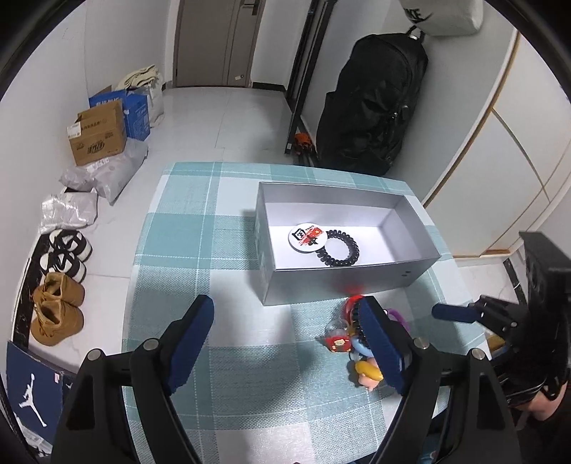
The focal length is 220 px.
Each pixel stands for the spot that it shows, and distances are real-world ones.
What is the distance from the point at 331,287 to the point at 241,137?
4.066 feet

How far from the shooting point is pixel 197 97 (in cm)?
152.4

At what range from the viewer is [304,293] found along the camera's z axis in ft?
0.600

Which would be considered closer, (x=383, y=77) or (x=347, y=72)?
(x=383, y=77)

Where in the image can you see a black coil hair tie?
(337,248)

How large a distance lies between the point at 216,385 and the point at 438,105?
0.620 metres

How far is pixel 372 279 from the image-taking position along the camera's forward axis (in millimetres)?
187

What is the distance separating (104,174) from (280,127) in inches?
44.56

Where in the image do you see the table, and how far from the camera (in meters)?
(186, 221), 0.228 meters

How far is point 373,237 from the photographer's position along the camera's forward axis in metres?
0.273

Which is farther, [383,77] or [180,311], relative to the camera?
[383,77]

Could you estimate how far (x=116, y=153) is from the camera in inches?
27.77

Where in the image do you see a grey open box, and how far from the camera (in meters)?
[357,282], 0.186 meters

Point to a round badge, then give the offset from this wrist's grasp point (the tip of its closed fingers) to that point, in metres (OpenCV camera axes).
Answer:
(306, 237), offset (0.024, -0.041, 0.107)

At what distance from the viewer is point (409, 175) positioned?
0.478 meters

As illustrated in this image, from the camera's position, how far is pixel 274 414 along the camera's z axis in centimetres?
13.4

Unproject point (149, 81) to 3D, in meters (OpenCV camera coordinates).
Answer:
(-0.772, -0.921, 0.815)

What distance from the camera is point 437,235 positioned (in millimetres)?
311

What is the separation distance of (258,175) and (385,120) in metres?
0.338

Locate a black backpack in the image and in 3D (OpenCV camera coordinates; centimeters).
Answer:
(371, 107), at (19.4, -30.3, 39.5)

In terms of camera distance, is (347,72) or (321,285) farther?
(347,72)

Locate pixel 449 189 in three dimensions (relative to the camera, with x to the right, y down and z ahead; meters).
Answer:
(0.401, -0.131, 0.414)
